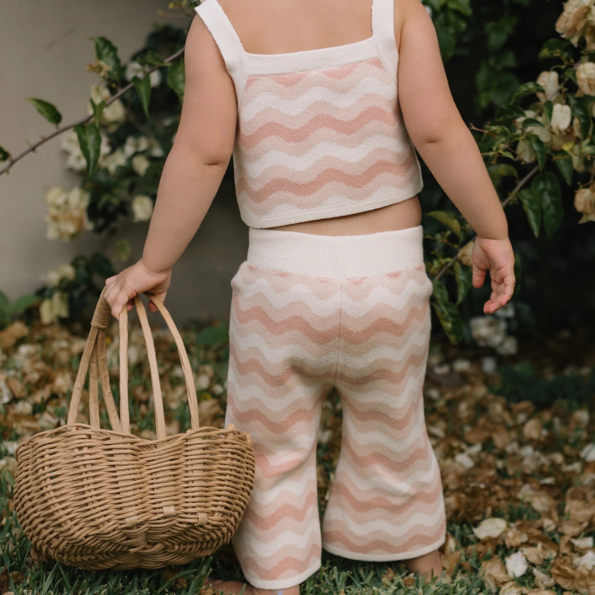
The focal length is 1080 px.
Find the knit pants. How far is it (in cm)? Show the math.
Position in the image: (374, 383)
Edge pixels: (330, 237), (336, 552)
Apparent span = √((336 - 330)² + (552 - 237)²) = 315 px
True span ≈ 37.6 cm
Distance from the camera = focal length · true span / apparent span = 1080 · 37.6 / 315 = 128.9 cm
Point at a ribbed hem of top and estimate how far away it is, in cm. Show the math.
Position in the image: (334, 208)
Edge pixels: (245, 223), (422, 189)
Apparent span = √((422 - 245)² + (223 - 189)²) = 180 px
True span ≈ 20.4 cm
Distance from the camera = focal length · true span / apparent span = 1080 · 20.4 / 180 = 122.4 cm
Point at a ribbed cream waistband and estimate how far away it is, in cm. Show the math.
Position in the image: (336, 252)
Edge pixels: (248, 251), (423, 252)
Apparent span = √((423 - 248)² + (252 - 251)²) = 175 px
True span ≈ 19.9 cm
Distance from the camera = focal length · true span / apparent span = 1080 · 19.9 / 175 = 122.8 cm
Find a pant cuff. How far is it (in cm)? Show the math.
Position in the image: (384, 555)
Edge pixels: (322, 548), (445, 540)
Apparent span = √((445 - 322)² + (548 - 540)²) = 123 px
True span ≈ 15.6 cm
Distance from the camera = focal length · true span / apparent span = 1080 · 15.6 / 123 = 137.0 cm
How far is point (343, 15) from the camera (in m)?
1.168
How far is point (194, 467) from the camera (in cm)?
116.2
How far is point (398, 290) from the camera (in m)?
1.232
